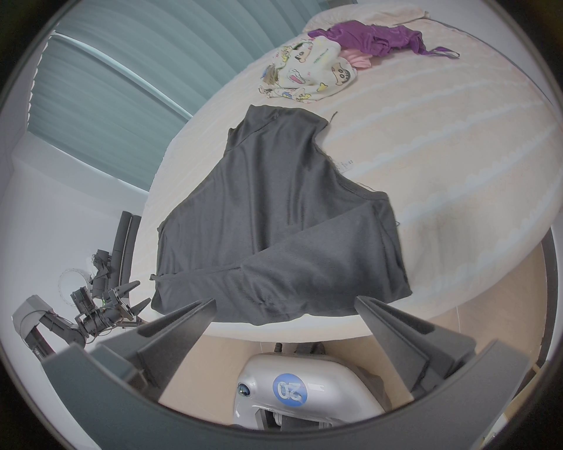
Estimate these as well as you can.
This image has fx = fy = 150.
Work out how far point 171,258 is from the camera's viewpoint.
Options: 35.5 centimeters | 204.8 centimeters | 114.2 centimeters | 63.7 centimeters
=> 35.5 centimeters
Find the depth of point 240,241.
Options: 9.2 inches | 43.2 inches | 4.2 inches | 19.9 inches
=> 9.2 inches
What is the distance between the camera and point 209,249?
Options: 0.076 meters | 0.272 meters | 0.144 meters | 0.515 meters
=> 0.272 meters
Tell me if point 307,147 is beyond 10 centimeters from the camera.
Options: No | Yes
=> Yes
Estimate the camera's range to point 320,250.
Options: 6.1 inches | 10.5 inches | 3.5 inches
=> 6.1 inches
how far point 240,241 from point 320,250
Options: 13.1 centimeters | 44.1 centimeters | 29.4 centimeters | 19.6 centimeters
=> 13.1 centimeters
